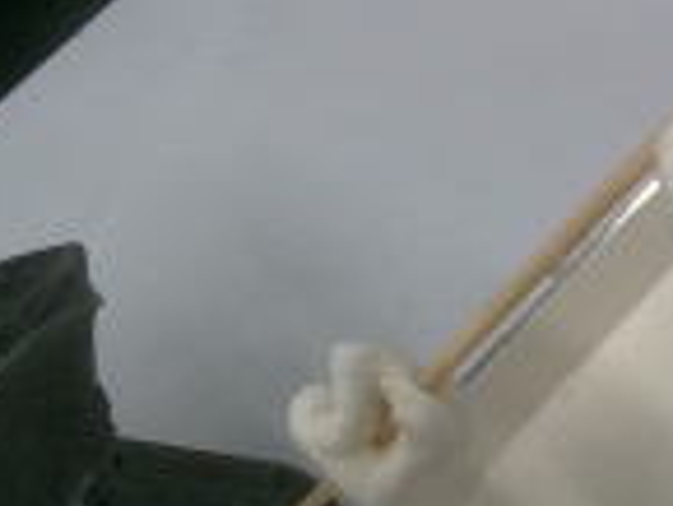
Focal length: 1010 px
> Which object has the greater depth, the surface at (341, 30) or the surface at (670, 290)?
The surface at (341, 30) is further away.
> Which is further off, the surface at (382, 62) or the surface at (656, 11)?
The surface at (382, 62) is farther.
> At what distance from the camera does the surface at (392, 169) appear, in meters?
0.301 m or so.
